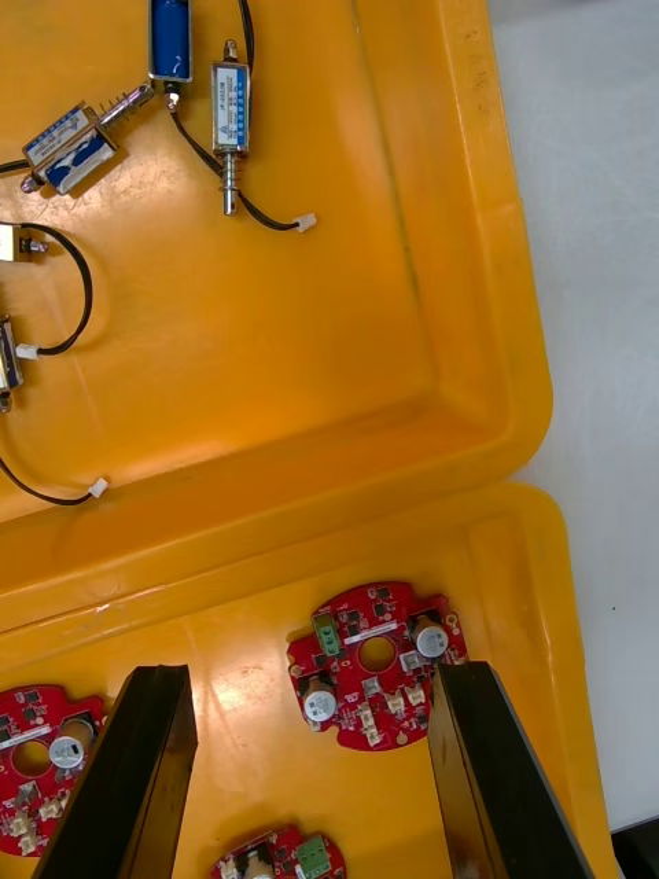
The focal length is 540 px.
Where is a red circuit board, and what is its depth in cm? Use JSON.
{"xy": [375, 665], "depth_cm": 28.2}
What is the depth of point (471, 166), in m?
0.168
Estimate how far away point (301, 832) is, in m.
0.309
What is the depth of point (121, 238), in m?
0.221
